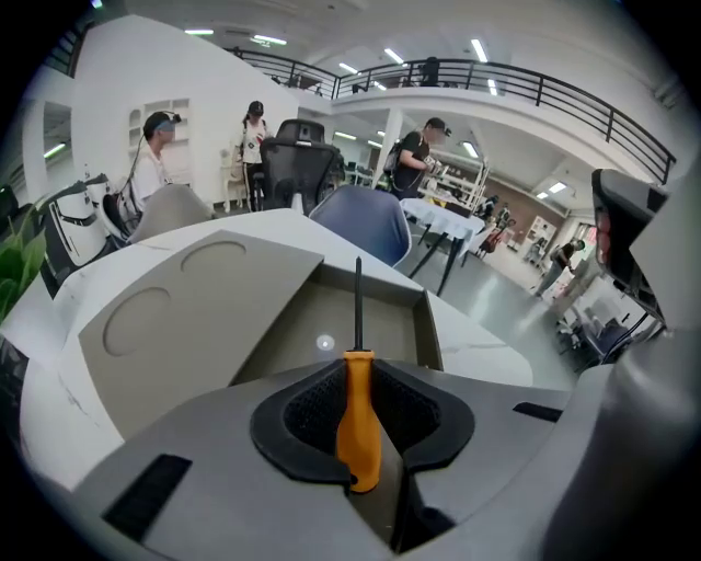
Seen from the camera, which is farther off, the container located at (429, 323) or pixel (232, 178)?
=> Pixel (232, 178).
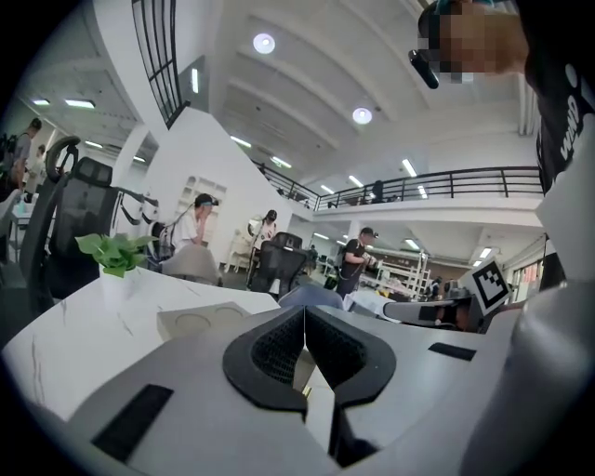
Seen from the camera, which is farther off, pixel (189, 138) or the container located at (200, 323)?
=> Pixel (189, 138).
